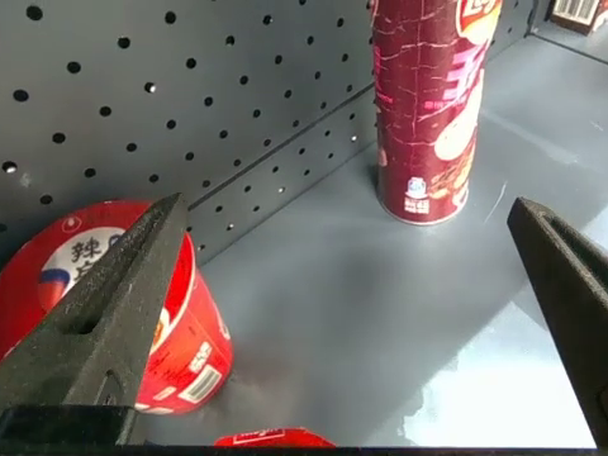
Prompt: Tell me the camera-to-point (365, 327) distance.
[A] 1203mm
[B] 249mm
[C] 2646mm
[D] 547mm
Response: B

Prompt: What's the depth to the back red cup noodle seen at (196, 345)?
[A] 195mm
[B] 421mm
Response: A

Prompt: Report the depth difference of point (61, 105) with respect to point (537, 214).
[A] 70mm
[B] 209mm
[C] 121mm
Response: A

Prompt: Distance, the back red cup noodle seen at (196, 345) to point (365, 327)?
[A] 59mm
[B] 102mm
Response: B

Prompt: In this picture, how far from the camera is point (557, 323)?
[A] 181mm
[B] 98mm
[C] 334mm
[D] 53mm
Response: B

